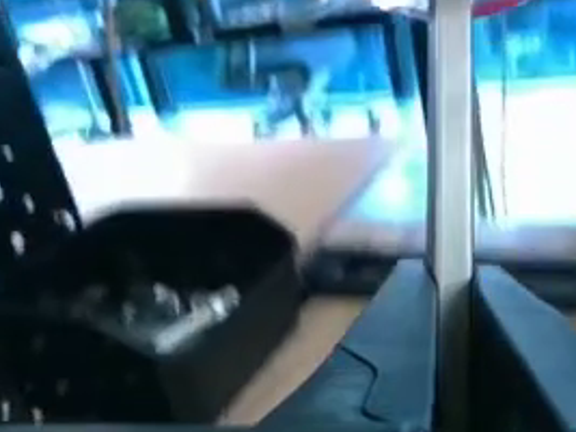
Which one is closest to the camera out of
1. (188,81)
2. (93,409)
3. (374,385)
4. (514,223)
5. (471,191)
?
(374,385)

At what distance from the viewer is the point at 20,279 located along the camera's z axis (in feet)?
1.039

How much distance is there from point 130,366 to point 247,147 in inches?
40.13

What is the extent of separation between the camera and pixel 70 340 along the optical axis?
27.3 centimetres

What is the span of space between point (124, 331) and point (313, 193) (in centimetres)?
73.8

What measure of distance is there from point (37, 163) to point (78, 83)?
238.7cm

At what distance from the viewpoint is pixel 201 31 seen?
7.649 feet

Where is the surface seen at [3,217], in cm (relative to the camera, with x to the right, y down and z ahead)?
(-12.3, 0.0, 32.1)

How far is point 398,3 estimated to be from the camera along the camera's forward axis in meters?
0.112

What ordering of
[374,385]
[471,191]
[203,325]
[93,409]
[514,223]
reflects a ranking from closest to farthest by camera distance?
[374,385] → [471,191] → [203,325] → [93,409] → [514,223]

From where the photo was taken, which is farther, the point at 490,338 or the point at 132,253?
the point at 132,253

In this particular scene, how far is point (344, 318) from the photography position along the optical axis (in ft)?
2.249

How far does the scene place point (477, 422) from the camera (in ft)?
0.282

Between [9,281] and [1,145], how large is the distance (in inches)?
2.33

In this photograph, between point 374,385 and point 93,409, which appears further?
point 93,409

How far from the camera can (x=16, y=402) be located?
12.62 inches

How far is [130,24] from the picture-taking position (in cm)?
246.2

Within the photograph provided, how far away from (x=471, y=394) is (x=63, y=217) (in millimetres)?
289

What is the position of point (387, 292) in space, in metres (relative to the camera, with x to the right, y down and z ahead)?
(0.013, 0.010, 0.093)

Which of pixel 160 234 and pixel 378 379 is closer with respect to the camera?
pixel 378 379

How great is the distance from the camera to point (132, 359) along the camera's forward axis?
25.8 cm

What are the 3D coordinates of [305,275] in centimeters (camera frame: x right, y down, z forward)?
(2.0, 6.2, 74.7)

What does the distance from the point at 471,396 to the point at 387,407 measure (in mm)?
29
